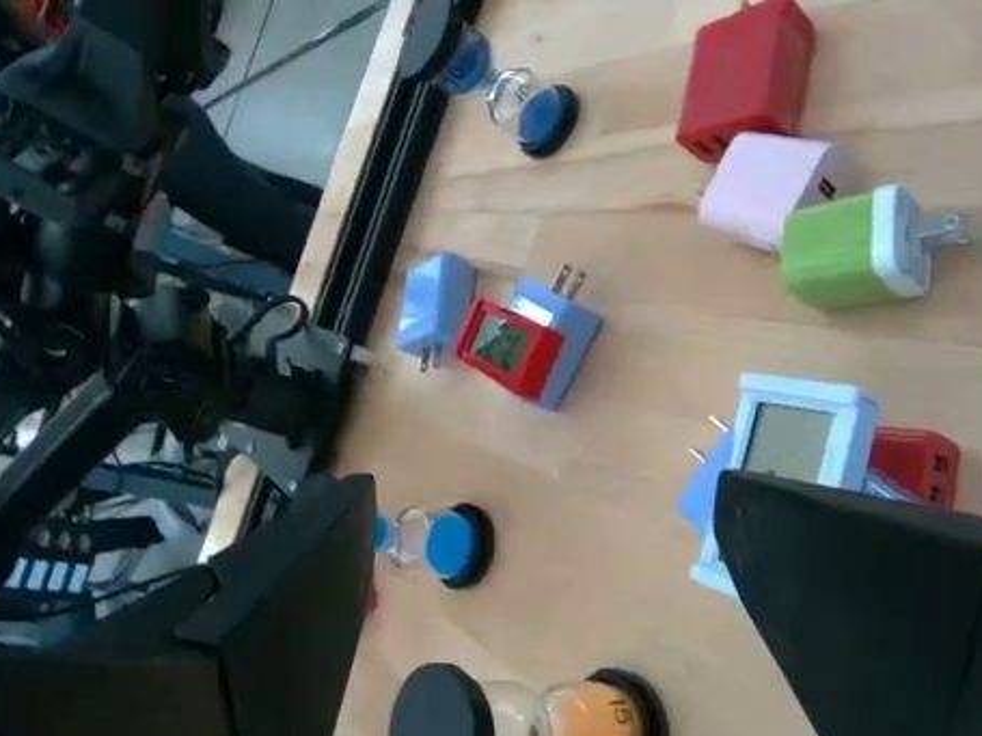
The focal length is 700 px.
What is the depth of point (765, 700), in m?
0.242
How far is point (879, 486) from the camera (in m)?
0.186
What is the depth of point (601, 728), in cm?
26.0
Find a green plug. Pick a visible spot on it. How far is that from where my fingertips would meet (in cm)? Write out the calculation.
Where the fingertips would meet: at (557, 506), depth ~ 10.9 cm
Green plug: at (860, 247), depth ~ 22.6 cm
Forward = object depth - fingertip depth = 22.6 - 10.9 = 11.7 cm
Right of the fingertips ~ 11.0 cm
Down from the fingertips ~ -6.4 cm
Straight-line distance = sqrt(forward**2 + right**2 + down**2) = sqrt(11.7**2 + 11.0**2 + (-6.4)**2) = 17.3 cm
